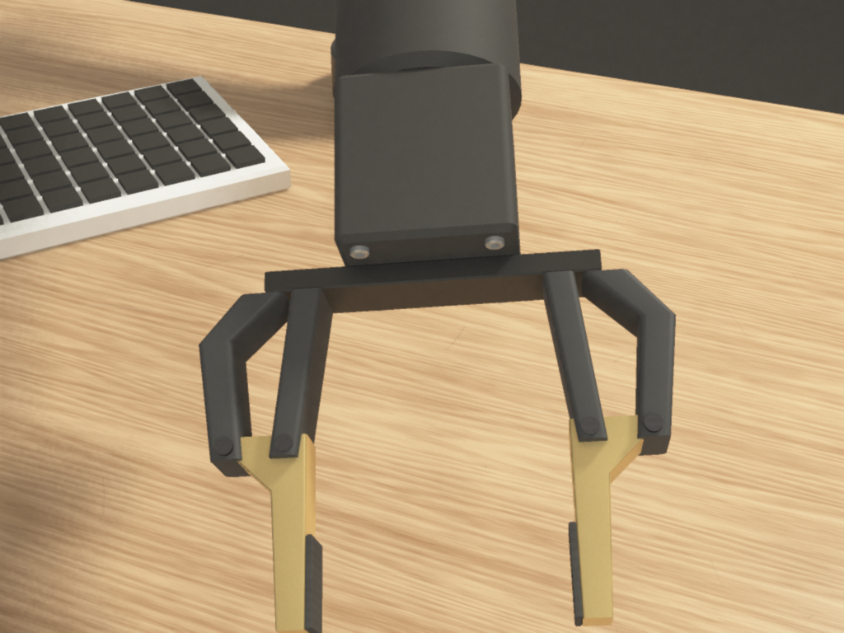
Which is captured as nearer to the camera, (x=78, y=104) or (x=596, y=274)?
(x=596, y=274)

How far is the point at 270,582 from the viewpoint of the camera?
41.7 cm

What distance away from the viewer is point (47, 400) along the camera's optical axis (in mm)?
497

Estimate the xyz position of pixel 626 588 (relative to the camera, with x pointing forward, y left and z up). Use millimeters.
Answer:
(415, -69, -92)

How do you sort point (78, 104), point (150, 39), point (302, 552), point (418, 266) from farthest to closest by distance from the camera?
point (150, 39)
point (78, 104)
point (418, 266)
point (302, 552)

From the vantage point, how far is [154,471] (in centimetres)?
46.3

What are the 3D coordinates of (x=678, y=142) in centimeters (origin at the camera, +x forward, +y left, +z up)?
(68.5, -14.3, 9.7)

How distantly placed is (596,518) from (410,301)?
77 millimetres

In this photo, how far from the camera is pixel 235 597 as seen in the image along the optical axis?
412mm

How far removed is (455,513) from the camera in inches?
17.51

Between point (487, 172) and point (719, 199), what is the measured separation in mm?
353

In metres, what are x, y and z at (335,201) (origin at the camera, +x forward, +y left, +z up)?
(0.311, 0.022, 0.029)

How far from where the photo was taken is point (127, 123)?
666mm

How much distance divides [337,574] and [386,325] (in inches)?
5.82

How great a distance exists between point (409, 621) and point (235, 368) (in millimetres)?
132

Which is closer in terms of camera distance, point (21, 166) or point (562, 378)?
point (562, 378)

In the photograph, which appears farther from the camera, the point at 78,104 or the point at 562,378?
the point at 78,104

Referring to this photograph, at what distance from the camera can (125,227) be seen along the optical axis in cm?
60.4

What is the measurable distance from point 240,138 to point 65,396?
0.202 metres

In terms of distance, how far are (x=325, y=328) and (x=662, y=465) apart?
191 millimetres

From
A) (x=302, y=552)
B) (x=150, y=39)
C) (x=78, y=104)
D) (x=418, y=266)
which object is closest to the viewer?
(x=302, y=552)

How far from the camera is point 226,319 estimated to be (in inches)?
12.49

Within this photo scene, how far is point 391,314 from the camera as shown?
1.796ft
